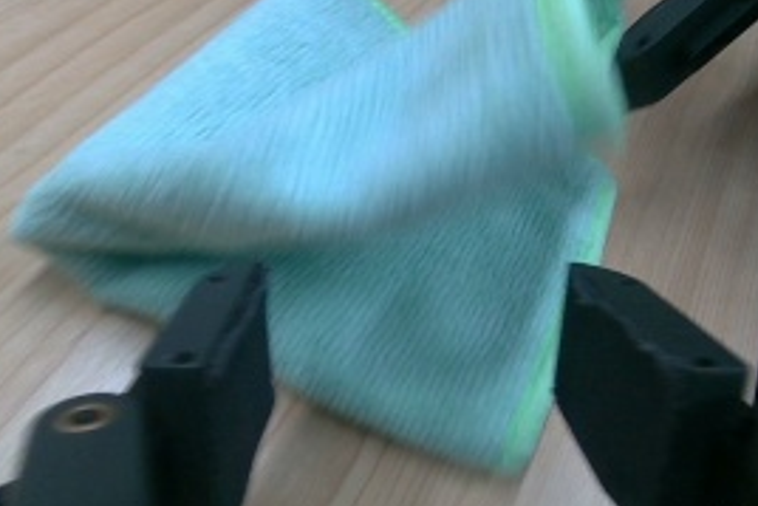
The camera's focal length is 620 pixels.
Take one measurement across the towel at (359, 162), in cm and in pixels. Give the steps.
Actual size ≈ 13.2 cm
Edge pixels: (152, 93), (600, 242)
Apparent size = sqrt((600 - 152)^2 + (242 - 93)^2) = 472 px
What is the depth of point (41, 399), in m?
0.130
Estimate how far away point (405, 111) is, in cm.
14.8
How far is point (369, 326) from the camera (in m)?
0.149
